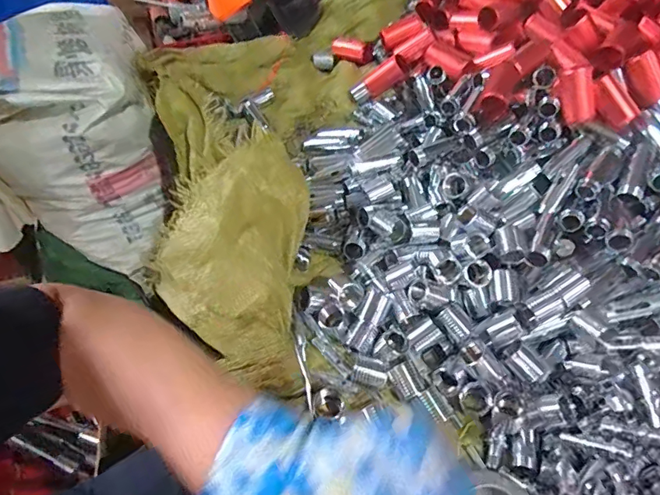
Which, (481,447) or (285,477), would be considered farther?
(481,447)

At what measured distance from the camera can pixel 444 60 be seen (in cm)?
63.1

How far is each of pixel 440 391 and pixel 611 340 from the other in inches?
6.78

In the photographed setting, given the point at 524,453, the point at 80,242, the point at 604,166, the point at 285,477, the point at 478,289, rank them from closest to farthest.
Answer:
the point at 285,477 < the point at 524,453 < the point at 478,289 < the point at 604,166 < the point at 80,242

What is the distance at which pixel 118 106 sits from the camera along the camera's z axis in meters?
0.60

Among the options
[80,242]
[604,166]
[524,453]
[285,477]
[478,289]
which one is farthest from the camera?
[80,242]

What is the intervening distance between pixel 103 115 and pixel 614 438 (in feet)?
2.15

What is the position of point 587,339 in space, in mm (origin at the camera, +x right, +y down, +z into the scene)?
(255, 91, 457)

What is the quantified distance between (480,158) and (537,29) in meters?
0.23

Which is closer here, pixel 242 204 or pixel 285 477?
pixel 285 477

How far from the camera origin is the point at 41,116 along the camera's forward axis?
1.955ft

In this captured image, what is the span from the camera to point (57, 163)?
2.046ft

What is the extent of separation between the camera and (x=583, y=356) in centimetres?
45.2

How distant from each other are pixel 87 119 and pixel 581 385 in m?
0.64

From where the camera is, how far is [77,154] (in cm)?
61.6

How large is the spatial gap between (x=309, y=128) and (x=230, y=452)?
0.54 metres

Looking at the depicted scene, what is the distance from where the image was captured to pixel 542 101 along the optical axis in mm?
555

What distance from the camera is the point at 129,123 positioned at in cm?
63.6

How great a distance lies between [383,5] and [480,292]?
53.3 cm

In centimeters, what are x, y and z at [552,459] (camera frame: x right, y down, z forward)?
(19.5, 18.6, 40.6)

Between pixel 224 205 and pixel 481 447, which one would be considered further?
pixel 224 205

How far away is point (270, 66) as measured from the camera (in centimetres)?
73.4

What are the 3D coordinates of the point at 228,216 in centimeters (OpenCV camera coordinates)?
(-10.3, -3.2, 46.7)
